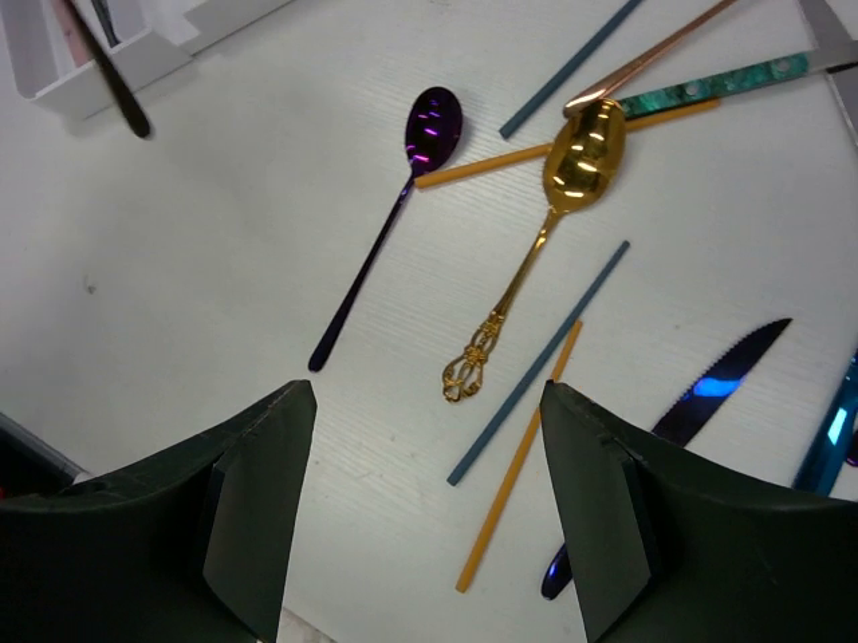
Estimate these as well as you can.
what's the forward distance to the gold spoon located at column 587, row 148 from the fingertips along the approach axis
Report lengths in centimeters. Close to 18.9 centimeters.
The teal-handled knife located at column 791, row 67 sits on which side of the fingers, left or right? That's right.
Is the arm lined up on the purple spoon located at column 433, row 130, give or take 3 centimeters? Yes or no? No.
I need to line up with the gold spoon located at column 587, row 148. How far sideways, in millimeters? Probably 92 millimeters right.
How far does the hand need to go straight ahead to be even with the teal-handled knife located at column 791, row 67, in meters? 0.211 meters forward.
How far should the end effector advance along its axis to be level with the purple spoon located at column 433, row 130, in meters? That'd be 0.225 meters.
